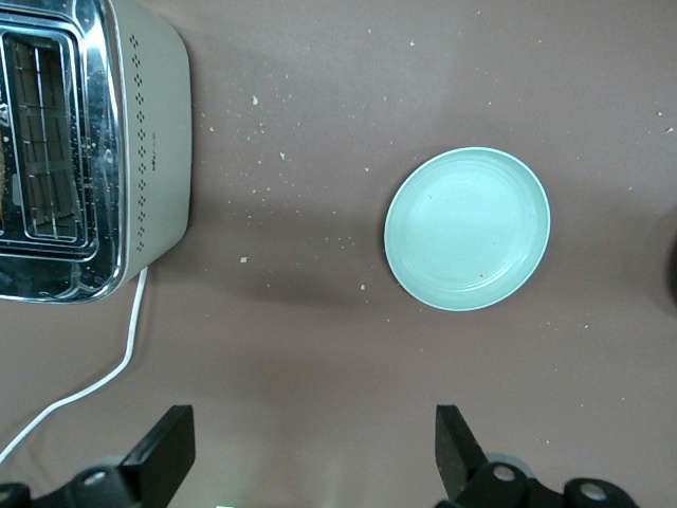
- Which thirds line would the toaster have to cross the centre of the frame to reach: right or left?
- right
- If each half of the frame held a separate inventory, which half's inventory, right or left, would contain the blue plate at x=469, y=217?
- right
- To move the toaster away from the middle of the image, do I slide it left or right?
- left
